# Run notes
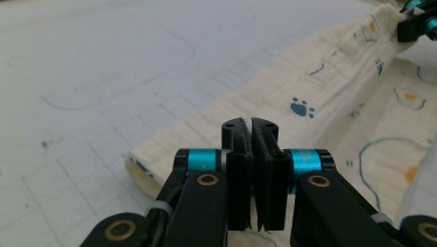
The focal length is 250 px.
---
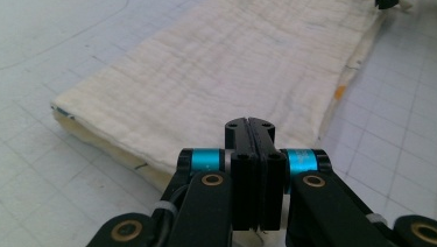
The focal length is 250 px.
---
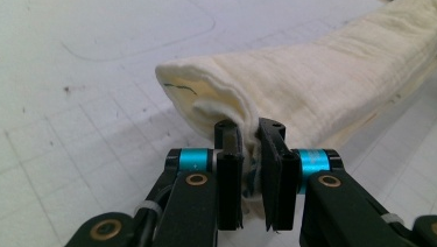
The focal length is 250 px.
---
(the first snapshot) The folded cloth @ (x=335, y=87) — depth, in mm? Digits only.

194

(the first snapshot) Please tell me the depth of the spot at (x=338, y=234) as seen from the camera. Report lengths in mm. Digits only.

51

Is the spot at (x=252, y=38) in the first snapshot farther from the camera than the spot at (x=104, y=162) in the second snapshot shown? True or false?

true

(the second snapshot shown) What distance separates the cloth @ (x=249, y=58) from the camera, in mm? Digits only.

200

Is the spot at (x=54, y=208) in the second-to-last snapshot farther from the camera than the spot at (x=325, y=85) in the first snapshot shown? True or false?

false

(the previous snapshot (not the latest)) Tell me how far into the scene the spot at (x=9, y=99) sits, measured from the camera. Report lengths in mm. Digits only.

159

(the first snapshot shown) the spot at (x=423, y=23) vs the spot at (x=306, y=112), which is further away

spot at (x=423, y=23)

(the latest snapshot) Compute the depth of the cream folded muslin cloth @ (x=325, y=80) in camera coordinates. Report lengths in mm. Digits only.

146

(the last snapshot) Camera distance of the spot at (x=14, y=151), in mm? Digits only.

129

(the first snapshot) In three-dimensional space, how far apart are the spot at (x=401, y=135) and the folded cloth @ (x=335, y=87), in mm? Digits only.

65

